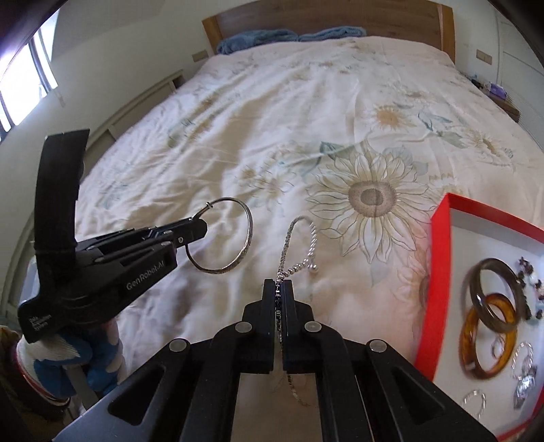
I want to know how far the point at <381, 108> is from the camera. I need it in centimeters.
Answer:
29 centimetres.
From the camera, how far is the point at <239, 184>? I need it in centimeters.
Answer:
26 centimetres.
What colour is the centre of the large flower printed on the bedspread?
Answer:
The centre of the large flower is brown.
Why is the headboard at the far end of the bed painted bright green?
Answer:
The headboard is not green; it is brown.
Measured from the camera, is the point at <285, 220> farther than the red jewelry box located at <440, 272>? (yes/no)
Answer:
Yes.
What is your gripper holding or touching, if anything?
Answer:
A thin silvery chain appears to be hanging at the tip of my gripper.
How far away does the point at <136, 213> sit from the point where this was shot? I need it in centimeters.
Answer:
25 centimetres.
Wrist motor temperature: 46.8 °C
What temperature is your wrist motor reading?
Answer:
46.8 °C
